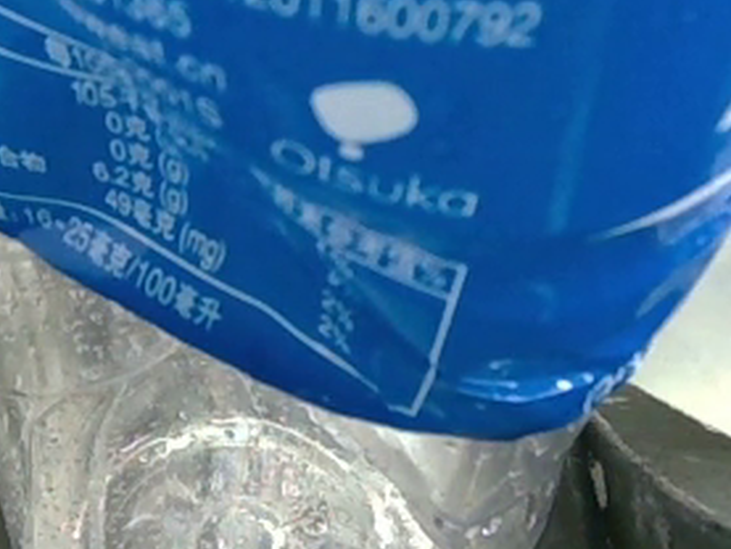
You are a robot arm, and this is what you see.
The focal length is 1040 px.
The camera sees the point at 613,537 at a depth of 9.2 cm.
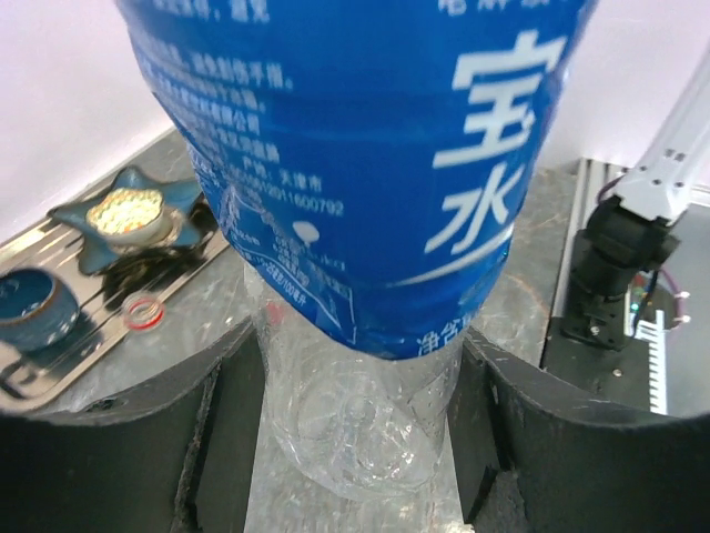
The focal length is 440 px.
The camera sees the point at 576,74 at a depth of 67.7 cm.
